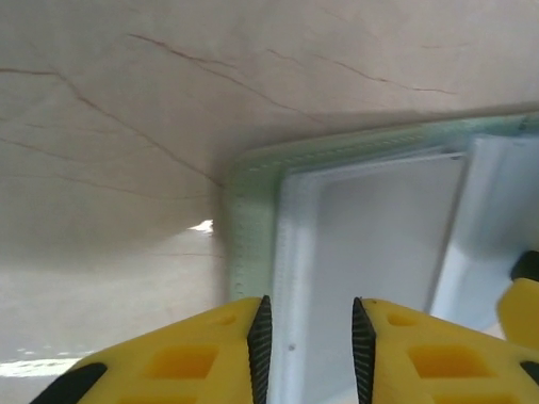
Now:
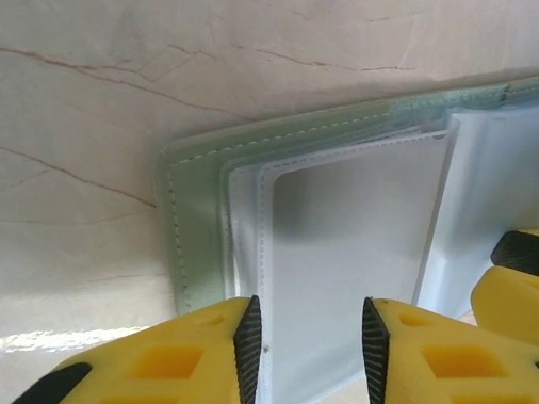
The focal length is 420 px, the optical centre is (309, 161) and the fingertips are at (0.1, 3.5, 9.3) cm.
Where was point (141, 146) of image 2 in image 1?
[227, 134]
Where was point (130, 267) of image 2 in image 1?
[197, 245]
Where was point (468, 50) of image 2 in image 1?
[501, 82]
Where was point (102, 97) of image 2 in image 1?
[207, 87]
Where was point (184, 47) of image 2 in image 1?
[279, 52]
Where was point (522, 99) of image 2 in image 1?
out of view
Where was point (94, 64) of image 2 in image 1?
[206, 58]
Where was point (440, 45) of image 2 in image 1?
[479, 75]
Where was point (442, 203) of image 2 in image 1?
[459, 218]
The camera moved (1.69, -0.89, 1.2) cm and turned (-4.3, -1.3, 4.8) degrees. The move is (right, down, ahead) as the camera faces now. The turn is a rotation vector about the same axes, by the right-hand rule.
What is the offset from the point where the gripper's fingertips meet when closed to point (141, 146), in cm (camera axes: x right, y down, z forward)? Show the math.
Match in image 1: (227, 134)
Lens distortion: small
Without the rotation = (227, 134) rotated by (4.3, 1.3, -4.8) degrees = (233, 109)
Parallax in x = 233 - 141 = 92 px
Pixels from centre = 233 - 309 = -76 px
Depth = (focal length · move right - pixels from centre · move ahead) / parallax = (420 · 1.69 - (-76) · 1.2) / 92 = (709.8 - (-91.2)) / 92 = 801 / 92 = 8.7 cm
Right of the camera = (x - centre x) · depth / focal length = (141 - 309) · 8.7 / 420 = -3.5 cm
Down from the camera = (y - centre y) · depth / focal length = (146 - 161) · 8.7 / 420 = -0.3 cm
Offset = (right, down, depth) - fingertips = (-3.5, -0.3, 8.7) - (0.1, 3.5, 9.3) = (-3.6, -3.8, -0.6) cm
Between the fingers? no
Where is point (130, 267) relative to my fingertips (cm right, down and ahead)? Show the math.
Match in image 1: (197, 245)
Lens distortion: small
Without the rotation = (197, 245) rotated by (4.3, 1.3, -4.8) degrees = (214, 221)
Parallax in x = 214 - 130 = 84 px
Pixels from centre = 214 - 309 = -95 px
Depth = (focal length · move right - pixels from centre · move ahead) / parallax = (420 · 1.69 - (-95) · 1.2) / 84 = (709.8 - (-114)) / 84 = 823.8 / 84 = 9.8 cm
Right of the camera = (x - centre x) · depth / focal length = (130 - 309) · 9.8 / 420 = -4.2 cm
Down from the camera = (y - centre y) · depth / focal length = (267 - 161) · 9.8 / 420 = 2.5 cm
Offset = (right, down, depth) - fingertips = (-4.2, 2.5, 9.8) - (0.1, 3.5, 9.3) = (-4.3, -1.0, 0.5) cm
Between the fingers? maybe
